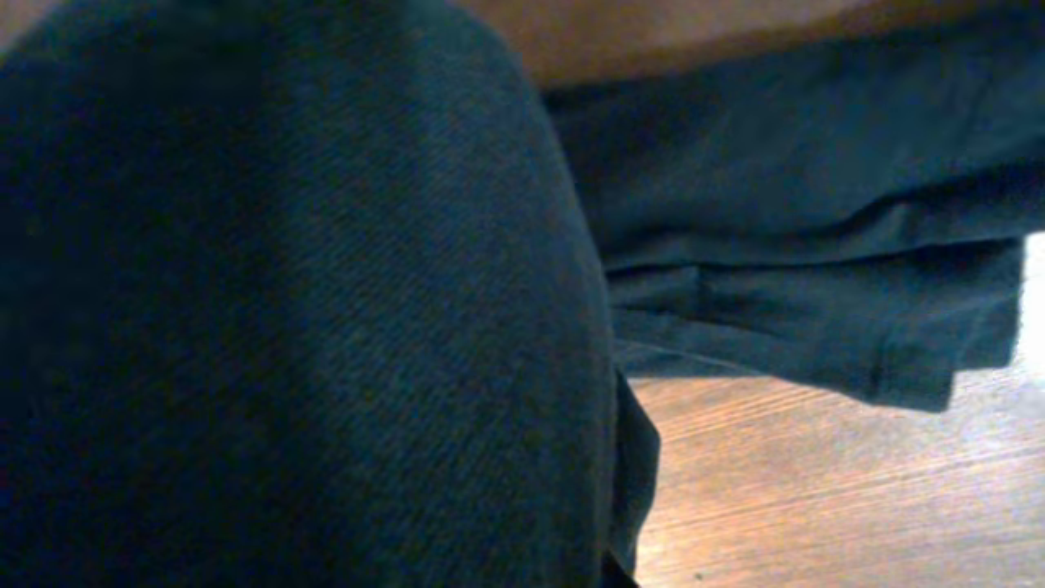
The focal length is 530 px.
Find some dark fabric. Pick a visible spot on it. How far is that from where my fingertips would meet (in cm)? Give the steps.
Where the fingertips would meet: at (519, 483), depth ≈ 9.5 cm
Dark fabric: at (810, 180), depth ≈ 16.2 cm
Ahead = object depth − fingertip depth = 16.2 − 9.5 = 6.7 cm
Right of the fingertips ≈ 8.9 cm
Down from the fingertips ≈ -6.9 cm
Straight-line distance = √(ahead² + right² + down²) = √(6.7² + 8.9² + (-6.9)²) = 13.1 cm
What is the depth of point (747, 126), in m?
0.163
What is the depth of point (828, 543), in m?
0.221
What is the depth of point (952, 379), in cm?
17.1
